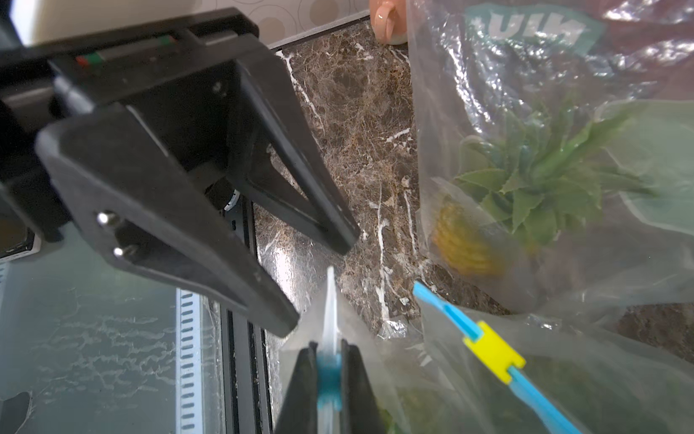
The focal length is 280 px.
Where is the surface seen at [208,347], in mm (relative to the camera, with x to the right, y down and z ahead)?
(-190, 166, 382)

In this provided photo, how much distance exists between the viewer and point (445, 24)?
15.2 centimetres

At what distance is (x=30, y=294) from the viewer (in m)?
0.44

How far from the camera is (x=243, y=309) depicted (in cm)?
9.4

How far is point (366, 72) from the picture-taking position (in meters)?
0.47

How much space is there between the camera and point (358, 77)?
465 mm

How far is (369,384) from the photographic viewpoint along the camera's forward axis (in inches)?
3.12

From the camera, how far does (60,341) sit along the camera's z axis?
0.41 meters

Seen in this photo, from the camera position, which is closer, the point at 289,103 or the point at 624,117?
the point at 289,103

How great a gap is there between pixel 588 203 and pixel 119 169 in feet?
0.78

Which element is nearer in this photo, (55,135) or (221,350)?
(55,135)

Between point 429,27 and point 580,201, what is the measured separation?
0.452 feet

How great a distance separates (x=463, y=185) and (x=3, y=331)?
0.71 m

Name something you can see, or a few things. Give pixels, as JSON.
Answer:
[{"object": "zip-top bag", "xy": [442, 392]}]

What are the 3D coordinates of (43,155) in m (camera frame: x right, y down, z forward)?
(-0.073, -0.014, 0.062)

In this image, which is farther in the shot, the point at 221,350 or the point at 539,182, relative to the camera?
the point at 221,350

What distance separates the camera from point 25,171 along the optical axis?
77 mm

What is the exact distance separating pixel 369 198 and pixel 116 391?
0.43 metres
